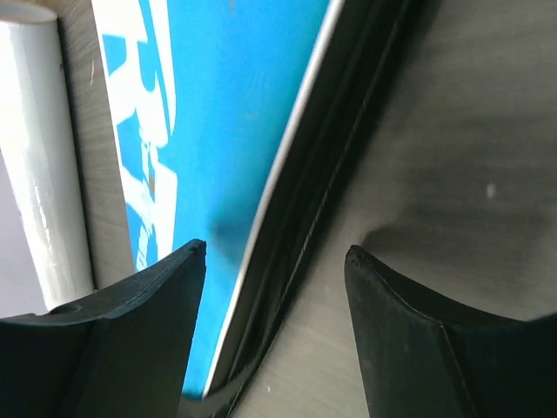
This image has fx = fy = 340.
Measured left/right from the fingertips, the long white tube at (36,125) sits 22.6 cm left.
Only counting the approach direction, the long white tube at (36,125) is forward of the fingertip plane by 17.9 cm.
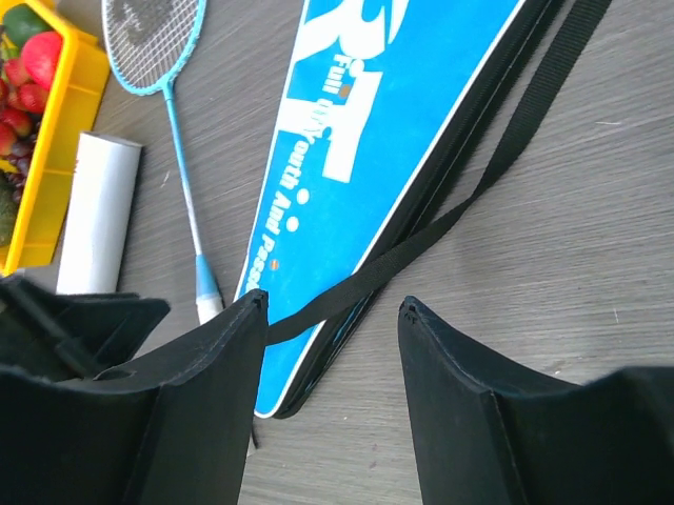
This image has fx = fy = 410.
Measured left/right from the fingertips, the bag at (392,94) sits 3.9 cm right.
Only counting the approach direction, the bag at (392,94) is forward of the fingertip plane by 18.7 cm.
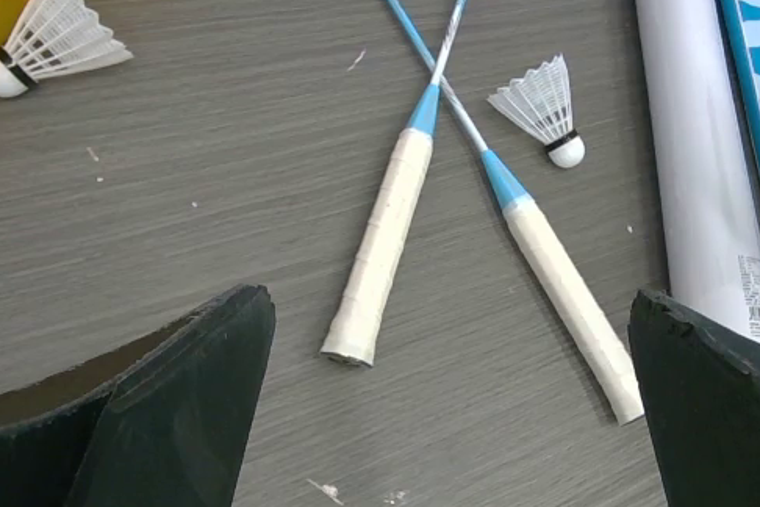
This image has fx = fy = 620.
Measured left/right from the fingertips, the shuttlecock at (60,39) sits 22.7 cm left.
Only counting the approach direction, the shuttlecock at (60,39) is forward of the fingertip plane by 22.6 cm.
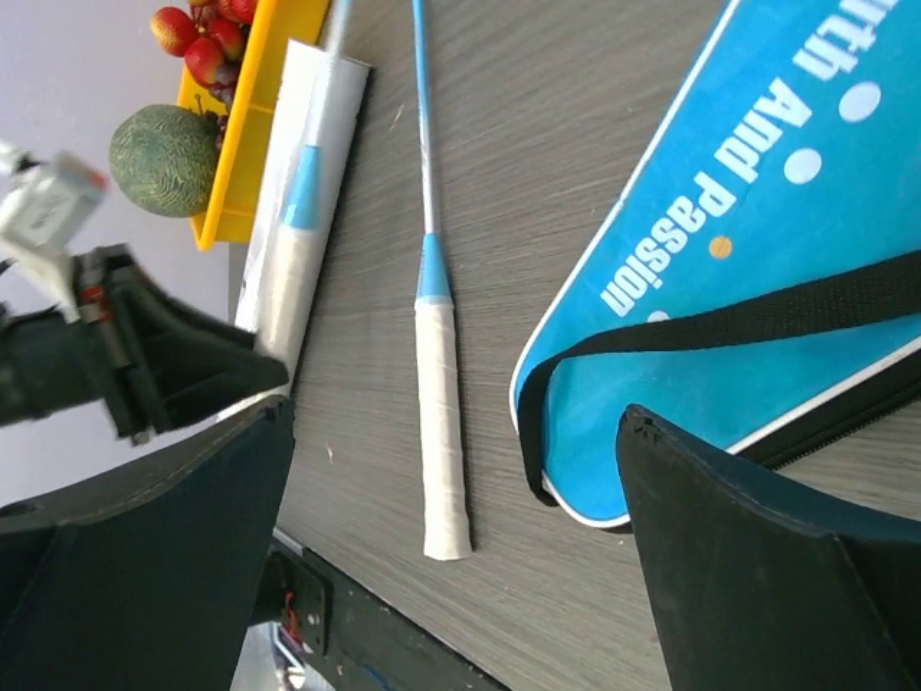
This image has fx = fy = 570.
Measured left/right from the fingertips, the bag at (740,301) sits 10.6 cm right.
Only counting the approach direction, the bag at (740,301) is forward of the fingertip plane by 6.5 cm.
